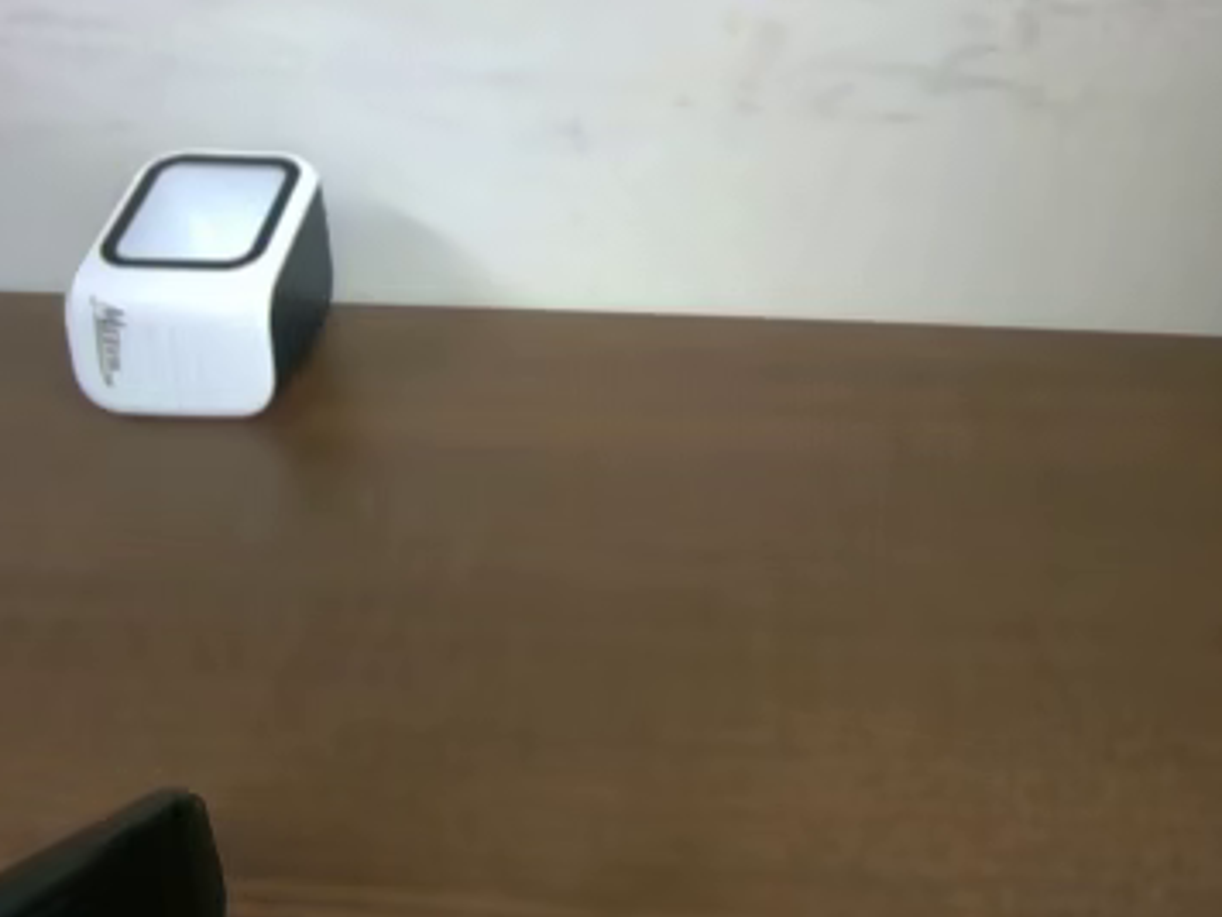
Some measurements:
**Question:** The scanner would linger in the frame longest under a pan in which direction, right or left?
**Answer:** Left

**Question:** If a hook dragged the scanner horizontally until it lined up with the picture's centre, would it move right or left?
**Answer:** Right

